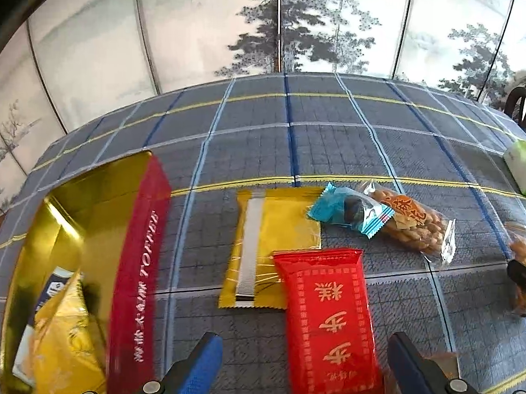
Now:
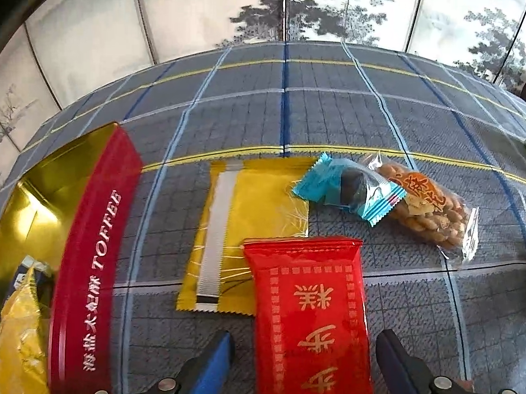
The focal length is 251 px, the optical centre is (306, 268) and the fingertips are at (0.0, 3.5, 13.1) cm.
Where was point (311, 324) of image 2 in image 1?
[328, 311]
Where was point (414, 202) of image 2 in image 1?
[400, 219]
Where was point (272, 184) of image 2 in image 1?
[291, 208]
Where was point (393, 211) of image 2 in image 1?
[385, 226]
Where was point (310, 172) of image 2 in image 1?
[320, 199]
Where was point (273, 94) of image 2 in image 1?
[280, 129]
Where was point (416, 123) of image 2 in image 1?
[403, 150]
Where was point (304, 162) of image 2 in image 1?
[314, 191]
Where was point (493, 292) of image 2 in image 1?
[471, 288]
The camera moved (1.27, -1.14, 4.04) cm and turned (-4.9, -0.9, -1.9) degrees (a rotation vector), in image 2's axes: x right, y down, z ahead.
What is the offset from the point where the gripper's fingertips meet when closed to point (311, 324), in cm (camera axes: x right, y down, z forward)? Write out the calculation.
In image 1: (328, 311)
Lens distortion: small
Corrected for the turn = (328, 311) rotated by (4.9, 0.9, 1.9) degrees = (331, 290)
Parallax in y = 290 - 324 = -34 px
Pixels from centre = 290 - 268 = 22 px
Depth = (focal length * move down - pixels from centre * move ahead) / parallax = (251 * (-1.14) - 22 * 4.04) / (-34) = (-286.14 - 88.88) / (-34) = -375.02 / (-34) = 11.0 cm
Right of the camera = (x - centre x) * depth / focal length = (311 - 306) * 11.0 / 251 = 0.2 cm
Down from the camera = (y - centre y) * depth / focal length = (324 - 268) * 11.0 / 251 = 2.5 cm
From the fingertips = (right, down, depth) - fingertips = (0.2, 2.5, 11.0) - (0.0, 3.5, 13.1) = (0.2, -1.0, -2.1) cm
Would closing now pinch that exact spot? maybe
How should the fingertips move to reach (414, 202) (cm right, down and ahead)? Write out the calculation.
In image 1: (400, 219)
Lens distortion: too large to triangulate
Estimated depth: about 13.7 cm
Right of the camera: about 6.5 cm
Down from the camera: about -4.0 cm
From the fingertips = (right, down, depth) - fingertips = (6.5, -4.0, 13.7) - (0.0, 3.5, 13.1) = (6.5, -7.5, 0.6) cm
Would closing now pinch that exact spot? no
